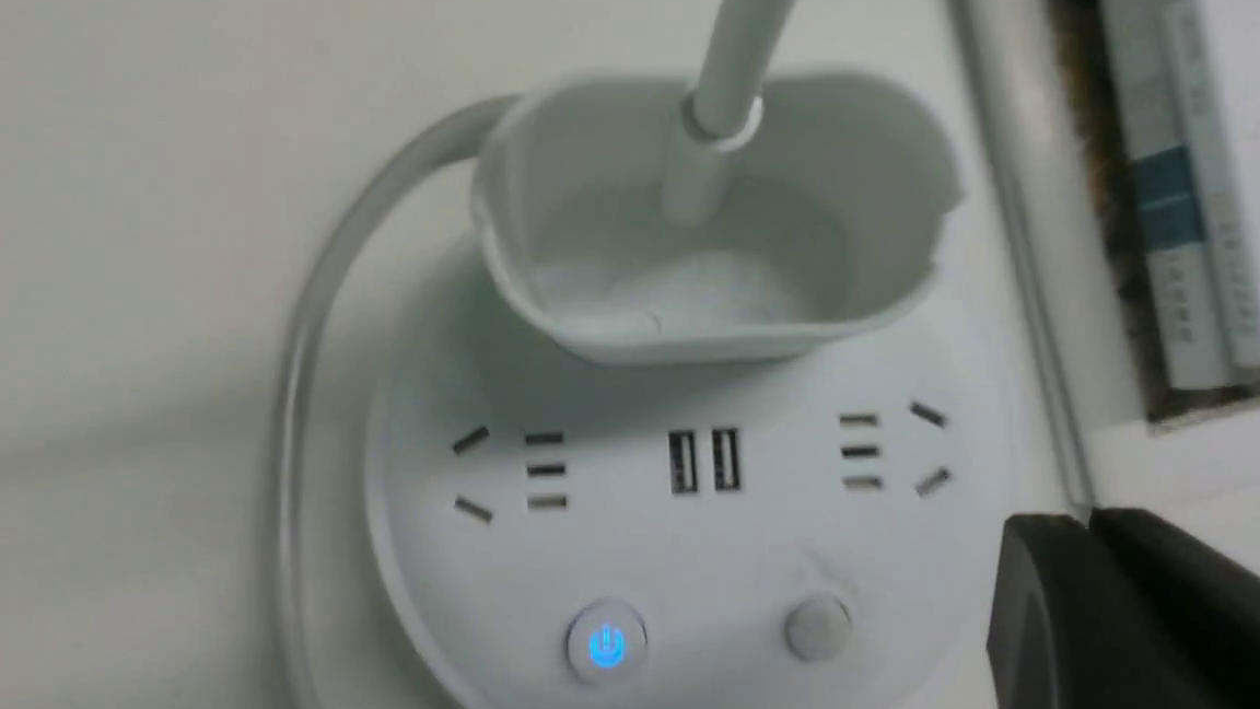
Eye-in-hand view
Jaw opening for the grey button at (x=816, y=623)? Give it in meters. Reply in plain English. The width across the grey button at (x=816, y=623) works out to 0.013 meters.
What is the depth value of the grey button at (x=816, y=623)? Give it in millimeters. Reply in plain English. Along the camera's viewing axis, the grey button at (x=816, y=623) is 199 millimeters out.
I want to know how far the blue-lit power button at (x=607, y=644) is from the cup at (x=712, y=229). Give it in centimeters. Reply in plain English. A string stretched from the blue-lit power button at (x=607, y=644) to the cup at (x=712, y=229) would measure 8.5 centimeters.
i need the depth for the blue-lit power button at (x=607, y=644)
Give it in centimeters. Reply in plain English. The camera sees the blue-lit power button at (x=607, y=644) at a depth of 19.5 centimeters.
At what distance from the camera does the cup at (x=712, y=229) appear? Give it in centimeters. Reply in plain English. From the lens, the cup at (x=712, y=229) is about 19.7 centimeters away.
